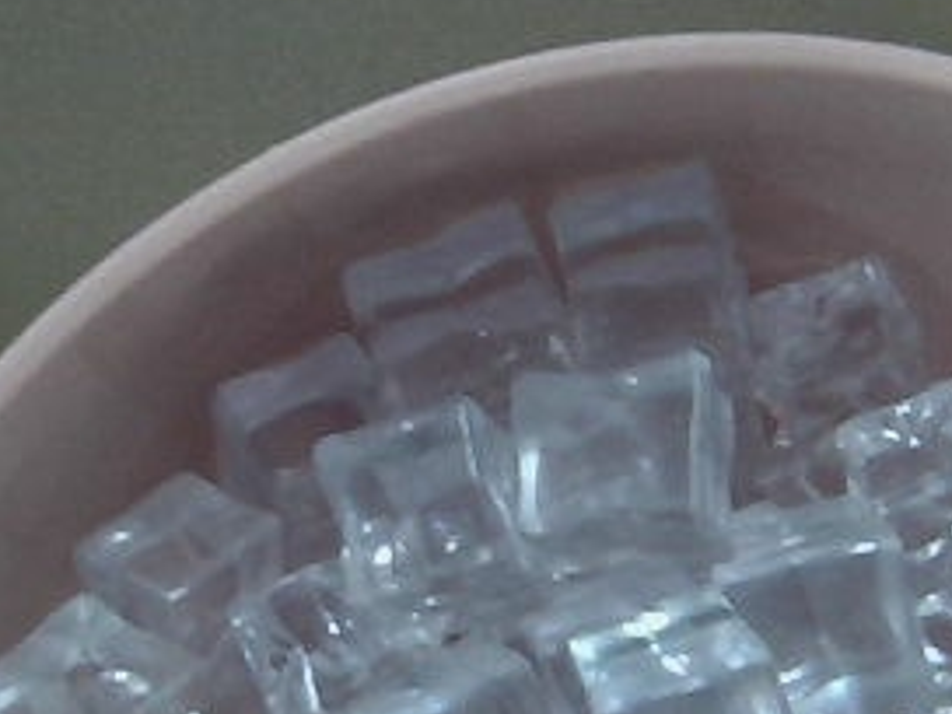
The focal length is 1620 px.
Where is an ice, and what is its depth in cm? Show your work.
Position in the image: (187, 551)
Edge pixels: (128, 615), (233, 498)
Size in pixels = √((233 - 128)² + (615 - 498)²) = 157 px
Physical size ≈ 2.1 cm
Distance = focal length · physical size / size in pixels = 1620 · 2.1 / 157 = 21.7 cm
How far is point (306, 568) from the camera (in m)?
0.20
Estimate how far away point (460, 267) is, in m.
0.20
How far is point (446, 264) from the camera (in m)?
0.20
